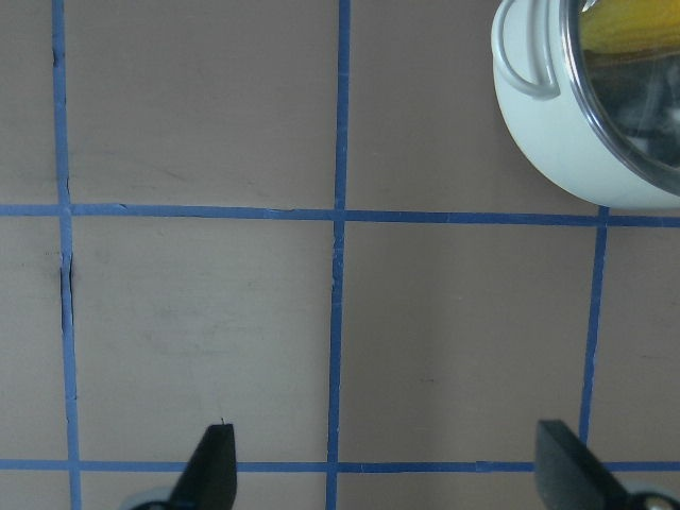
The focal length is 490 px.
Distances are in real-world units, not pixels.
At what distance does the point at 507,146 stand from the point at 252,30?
0.241 m

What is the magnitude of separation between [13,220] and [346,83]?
0.313 metres

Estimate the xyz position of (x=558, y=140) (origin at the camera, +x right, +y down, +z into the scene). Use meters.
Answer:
(0.152, -0.081, 0.349)

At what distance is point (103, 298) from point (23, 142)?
0.486 feet

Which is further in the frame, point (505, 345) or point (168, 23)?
point (505, 345)

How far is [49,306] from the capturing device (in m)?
0.436

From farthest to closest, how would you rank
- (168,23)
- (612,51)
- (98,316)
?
(98,316) → (168,23) → (612,51)

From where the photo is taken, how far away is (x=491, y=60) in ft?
1.395

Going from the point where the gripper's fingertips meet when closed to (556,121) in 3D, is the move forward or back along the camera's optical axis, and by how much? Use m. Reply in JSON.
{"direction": "forward", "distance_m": 0.177}

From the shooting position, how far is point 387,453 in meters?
0.465

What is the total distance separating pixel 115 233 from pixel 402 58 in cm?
29.2

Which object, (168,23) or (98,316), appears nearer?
(168,23)

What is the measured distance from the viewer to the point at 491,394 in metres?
0.462

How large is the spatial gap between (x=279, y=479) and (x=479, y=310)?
246mm

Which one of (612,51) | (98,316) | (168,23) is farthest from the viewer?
(98,316)

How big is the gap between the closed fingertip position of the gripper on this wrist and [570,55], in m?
0.260

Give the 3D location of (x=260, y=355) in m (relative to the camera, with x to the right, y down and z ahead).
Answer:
(-0.077, 0.093, 0.449)

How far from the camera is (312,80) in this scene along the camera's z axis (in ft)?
1.383

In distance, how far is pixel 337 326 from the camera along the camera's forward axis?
44.9 centimetres

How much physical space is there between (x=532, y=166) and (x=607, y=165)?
0.371 feet

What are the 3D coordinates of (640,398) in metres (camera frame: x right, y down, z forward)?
(0.282, 0.138, 0.468)

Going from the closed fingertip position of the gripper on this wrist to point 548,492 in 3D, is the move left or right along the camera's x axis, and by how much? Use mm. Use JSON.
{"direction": "right", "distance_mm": 45}

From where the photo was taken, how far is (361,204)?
43.6 centimetres

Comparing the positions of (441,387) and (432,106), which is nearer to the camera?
(432,106)

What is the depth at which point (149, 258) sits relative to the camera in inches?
17.11

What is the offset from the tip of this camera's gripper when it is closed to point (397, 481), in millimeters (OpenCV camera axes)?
(39, 159, 308)

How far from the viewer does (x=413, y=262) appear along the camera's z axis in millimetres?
444
